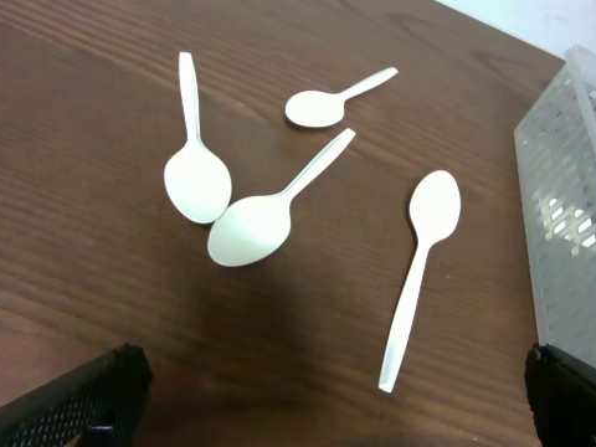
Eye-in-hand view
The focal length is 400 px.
Q1. The point at (573, 196) vs the point at (221, 399): is the first one nearer the camera? True or false?
A1. False.

Q2. Find the distance between the point at (34, 32) and the camera.
A2. 288 mm.

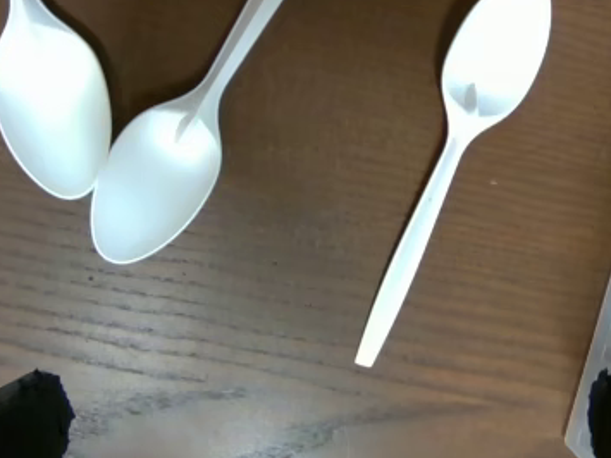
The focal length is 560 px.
Q3. Find the distance between the point at (429, 229) and the camera.
A3. 231 mm.

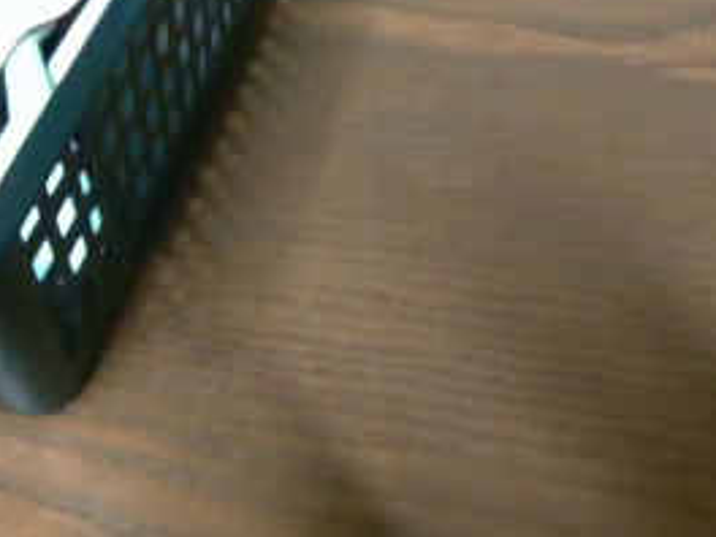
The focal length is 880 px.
Q4. Find the distance between the point at (332, 98) and the camera.
A4. 290 mm.

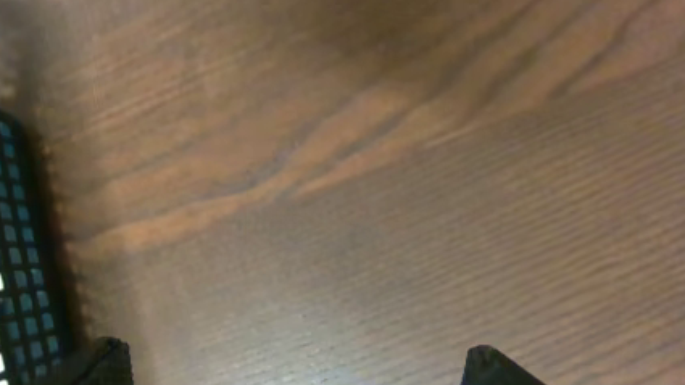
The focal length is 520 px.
Q5. Find the distance between the point at (510, 94) and the camera.
A5. 279 mm.

